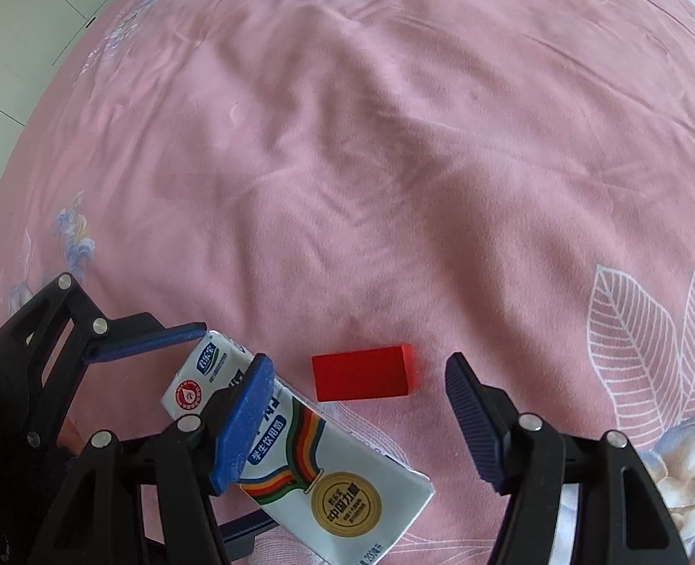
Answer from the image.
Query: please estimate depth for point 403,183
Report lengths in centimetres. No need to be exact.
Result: Roughly 15 cm.
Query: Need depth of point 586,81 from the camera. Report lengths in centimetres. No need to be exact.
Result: Around 13 cm.
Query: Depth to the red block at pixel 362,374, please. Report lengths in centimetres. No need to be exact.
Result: Approximately 12 cm.
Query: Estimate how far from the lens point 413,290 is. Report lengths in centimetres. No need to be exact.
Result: Approximately 14 cm.
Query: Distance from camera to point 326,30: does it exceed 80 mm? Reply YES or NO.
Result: YES.
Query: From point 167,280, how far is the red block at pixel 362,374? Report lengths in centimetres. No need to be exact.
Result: I'd say 14 cm.
